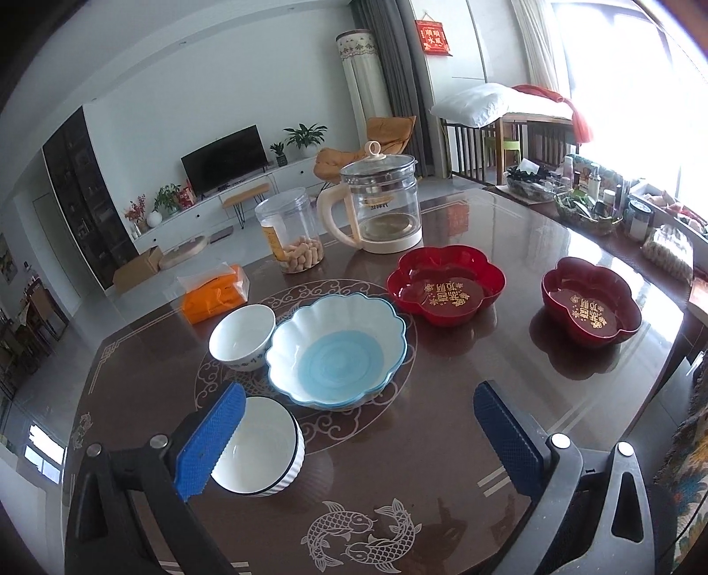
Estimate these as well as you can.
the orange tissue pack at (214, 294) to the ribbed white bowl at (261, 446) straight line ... 35.7 centimeters
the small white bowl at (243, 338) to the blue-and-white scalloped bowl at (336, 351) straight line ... 15.6 centimeters
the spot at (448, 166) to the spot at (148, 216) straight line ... 321.4 centimeters
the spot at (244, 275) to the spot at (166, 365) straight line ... 25.9 centimeters
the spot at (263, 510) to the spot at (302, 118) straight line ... 315.9 centimeters
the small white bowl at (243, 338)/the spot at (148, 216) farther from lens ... the spot at (148, 216)
